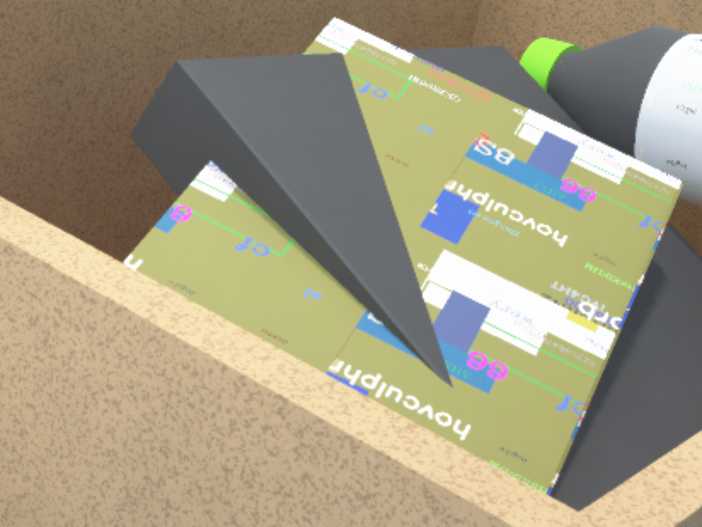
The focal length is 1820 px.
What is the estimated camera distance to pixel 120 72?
606 mm

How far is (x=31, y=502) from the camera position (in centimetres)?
41.4

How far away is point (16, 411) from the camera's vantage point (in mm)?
409

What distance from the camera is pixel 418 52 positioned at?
24.45 inches

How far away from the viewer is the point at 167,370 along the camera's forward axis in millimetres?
374

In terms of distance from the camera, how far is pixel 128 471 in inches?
15.35
